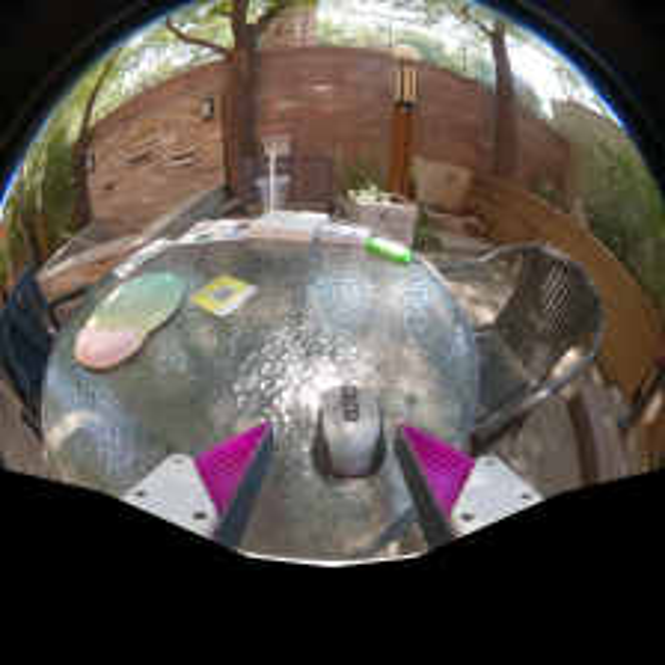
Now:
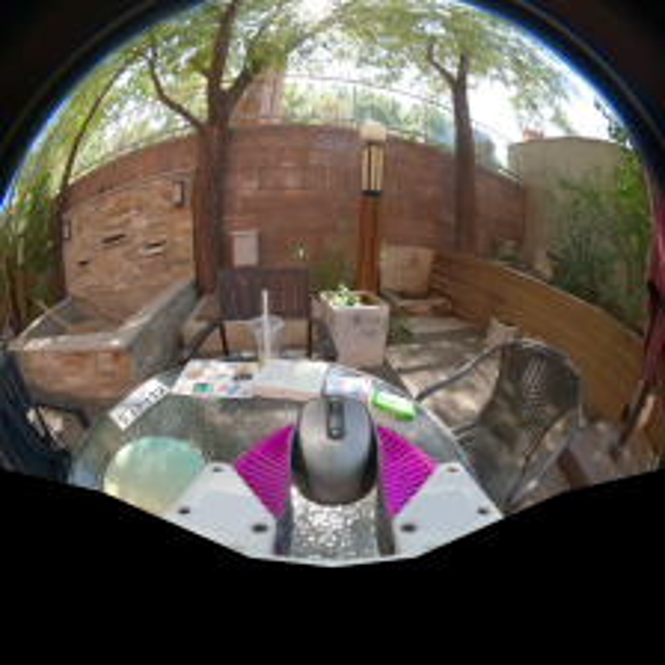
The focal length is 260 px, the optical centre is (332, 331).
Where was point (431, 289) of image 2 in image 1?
[467, 208]
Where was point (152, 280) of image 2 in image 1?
[181, 189]
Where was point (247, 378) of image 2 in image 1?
[248, 227]
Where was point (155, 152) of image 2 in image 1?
[181, 79]
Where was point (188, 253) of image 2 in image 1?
[218, 161]
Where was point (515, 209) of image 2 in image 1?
[556, 155]
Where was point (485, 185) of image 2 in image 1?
[527, 124]
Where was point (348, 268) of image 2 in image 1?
[381, 173]
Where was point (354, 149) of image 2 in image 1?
[391, 69]
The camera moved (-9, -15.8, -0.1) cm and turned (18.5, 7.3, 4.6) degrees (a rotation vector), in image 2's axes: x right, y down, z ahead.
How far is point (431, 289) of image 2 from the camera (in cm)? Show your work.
In image 1: (467, 208)
Lens distortion: too large to triangulate
Depth by eye ~ 365.6 cm
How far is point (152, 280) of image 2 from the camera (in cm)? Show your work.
In image 1: (181, 189)
Lens distortion: too large to triangulate
Depth by eye ~ 272.3 cm
